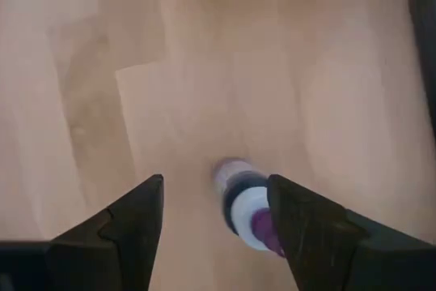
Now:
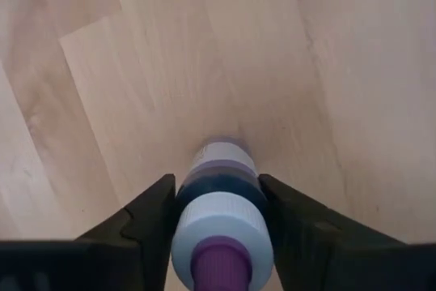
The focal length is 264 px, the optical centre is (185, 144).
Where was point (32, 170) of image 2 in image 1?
[67, 174]
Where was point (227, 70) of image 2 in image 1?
[241, 111]
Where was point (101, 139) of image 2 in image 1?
[136, 152]
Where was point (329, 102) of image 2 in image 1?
[307, 142]
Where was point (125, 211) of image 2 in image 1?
on the gripper
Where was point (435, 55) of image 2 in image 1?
[369, 119]
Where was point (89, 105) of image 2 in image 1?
[130, 125]
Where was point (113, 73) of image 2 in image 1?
[154, 102]
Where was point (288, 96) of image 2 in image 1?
[281, 134]
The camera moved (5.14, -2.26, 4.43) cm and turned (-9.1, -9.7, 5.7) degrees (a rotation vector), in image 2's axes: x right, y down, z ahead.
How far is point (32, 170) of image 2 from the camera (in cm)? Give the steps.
Same point in image 1: (67, 174)
Lens distortion: small
Without the rotation = (67, 174) rotated by (9.1, 9.7, -5.7) degrees = (119, 140)
Parallax in x = 119 - 32 = 87 px
Pixels from centre = 119 - 185 = -66 px
Depth = (focal length * move right - pixels from centre * move ahead) / parallax = (264 * 5.14 - (-66) * 4.43) / 87 = (1356.96 - (-292.38)) / 87 = 1649.34 / 87 = 19.0 cm
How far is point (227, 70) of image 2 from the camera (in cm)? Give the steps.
Same point in image 1: (241, 111)
Lens distortion: small
Without the rotation = (241, 111) rotated by (9.1, 9.7, -5.7) degrees = (287, 56)
Parallax in x = 287 - 227 = 60 px
Pixels from centre = 287 - 185 = 102 px
Depth = (focal length * move right - pixels from centre * move ahead) / parallax = (264 * 5.14 - 102 * 4.43) / 60 = (1356.96 - 451.86) / 60 = 905.1 / 60 = 15.1 cm
